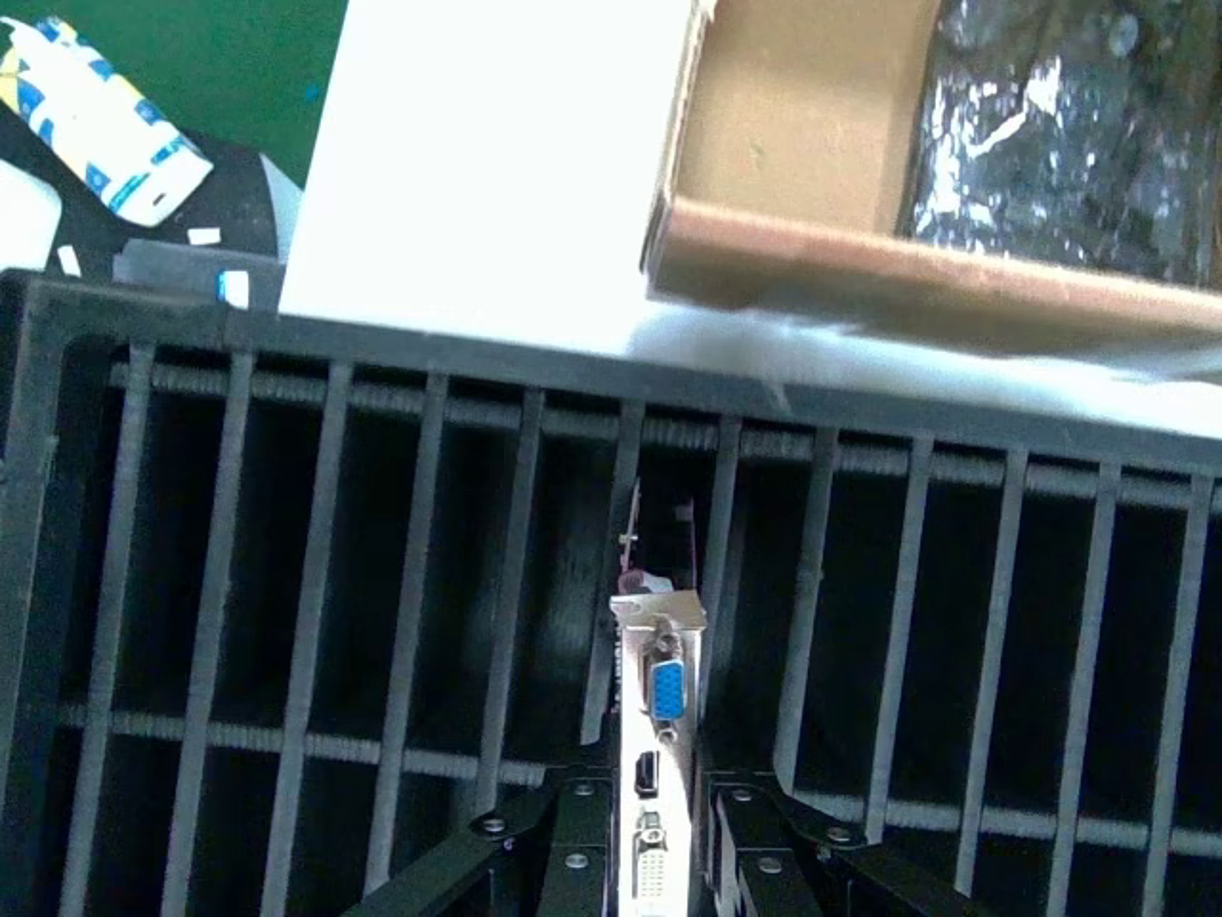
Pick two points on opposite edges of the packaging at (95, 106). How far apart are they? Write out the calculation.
True size ~ 10.6 cm
Opposite edges: (51, 150), (123, 79)
Apparent size = sqrt((123 - 51)**2 + (150 - 79)**2) = 101 px
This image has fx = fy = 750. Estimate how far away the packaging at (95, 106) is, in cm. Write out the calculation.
Distance from the camera = focal length * true size / apparent size = 750 * 10.6 / 101 = 78.7 cm
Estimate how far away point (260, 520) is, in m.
0.311
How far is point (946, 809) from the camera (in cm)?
29.9
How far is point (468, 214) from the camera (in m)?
0.411
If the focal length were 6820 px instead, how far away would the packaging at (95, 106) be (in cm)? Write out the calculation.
Distance from the camera = focal length * true size / apparent size = 6820 * 10.6 / 101 = 715.8 cm
